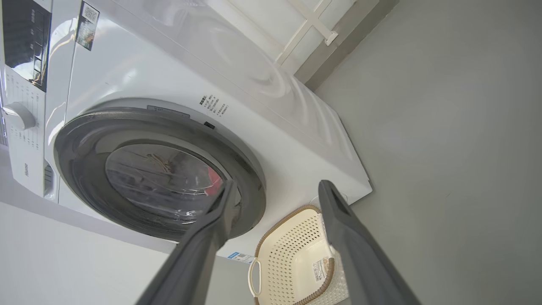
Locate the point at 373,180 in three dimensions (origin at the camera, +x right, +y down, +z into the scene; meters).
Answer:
(0.283, 0.084, 0.572)

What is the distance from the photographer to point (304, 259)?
63.0cm

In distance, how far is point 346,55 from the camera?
3.255ft

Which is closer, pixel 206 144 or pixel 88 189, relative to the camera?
pixel 206 144

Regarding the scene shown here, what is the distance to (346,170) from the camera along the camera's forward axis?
0.497m

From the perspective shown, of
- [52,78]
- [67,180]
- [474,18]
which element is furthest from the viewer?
[474,18]

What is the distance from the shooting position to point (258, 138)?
0.415 m

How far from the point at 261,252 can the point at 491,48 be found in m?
0.793

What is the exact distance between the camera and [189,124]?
13.80 inches

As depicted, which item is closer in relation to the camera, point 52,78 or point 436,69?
point 52,78

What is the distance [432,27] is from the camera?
2.138 ft

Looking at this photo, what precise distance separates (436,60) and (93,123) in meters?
0.838

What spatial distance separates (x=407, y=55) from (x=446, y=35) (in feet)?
0.375

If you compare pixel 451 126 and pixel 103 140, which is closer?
pixel 103 140

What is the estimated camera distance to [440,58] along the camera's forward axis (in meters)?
0.577

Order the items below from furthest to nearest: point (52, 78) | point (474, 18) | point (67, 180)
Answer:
point (474, 18) > point (67, 180) > point (52, 78)

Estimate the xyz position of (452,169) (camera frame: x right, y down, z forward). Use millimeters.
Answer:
(379, 41, 426)

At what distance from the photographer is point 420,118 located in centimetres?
54.5

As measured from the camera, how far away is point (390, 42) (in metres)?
0.794

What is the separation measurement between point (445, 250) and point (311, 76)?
892mm

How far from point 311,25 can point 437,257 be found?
1.017m

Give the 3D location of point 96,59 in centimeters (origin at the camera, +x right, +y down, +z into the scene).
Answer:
(-27.2, -14.1, 31.5)

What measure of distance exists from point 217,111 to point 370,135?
50.4 cm
